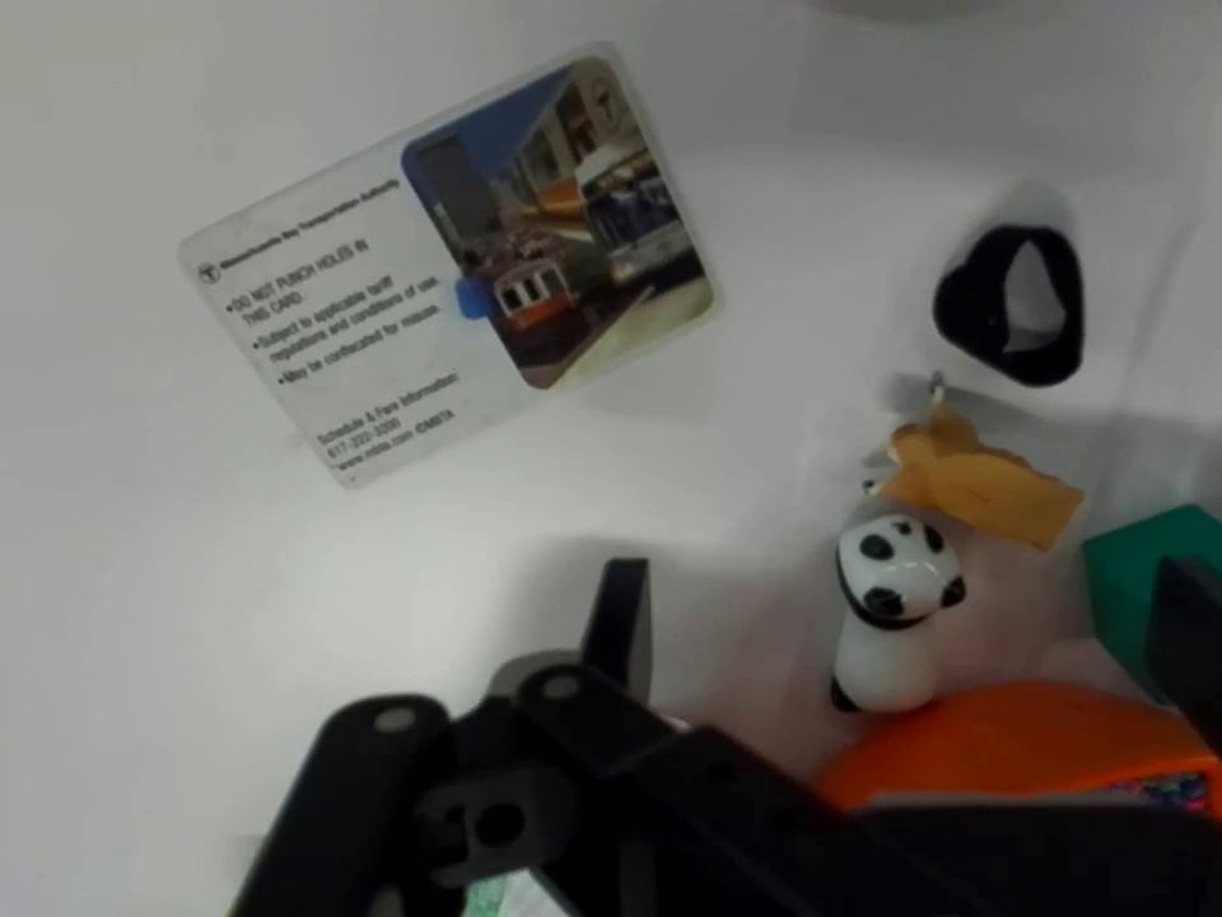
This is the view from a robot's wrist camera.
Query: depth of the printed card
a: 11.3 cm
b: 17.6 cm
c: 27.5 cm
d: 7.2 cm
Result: b
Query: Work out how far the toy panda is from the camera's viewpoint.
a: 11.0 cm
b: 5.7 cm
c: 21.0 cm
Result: c
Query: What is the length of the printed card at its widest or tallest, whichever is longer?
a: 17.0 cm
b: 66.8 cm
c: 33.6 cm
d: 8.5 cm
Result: d
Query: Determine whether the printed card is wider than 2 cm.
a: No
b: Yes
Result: b
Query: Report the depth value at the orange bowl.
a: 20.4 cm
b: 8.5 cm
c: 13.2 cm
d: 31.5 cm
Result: a
